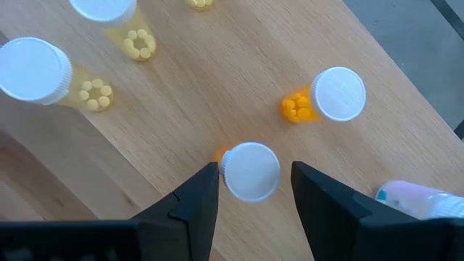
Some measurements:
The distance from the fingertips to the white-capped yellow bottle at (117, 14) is 9.2 centimeters.
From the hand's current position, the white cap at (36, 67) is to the left.
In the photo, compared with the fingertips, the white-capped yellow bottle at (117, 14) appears higher.
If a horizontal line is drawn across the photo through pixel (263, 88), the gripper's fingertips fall below it.
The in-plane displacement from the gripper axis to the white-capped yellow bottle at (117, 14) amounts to 6.2 centimeters left and 6.7 centimeters up.
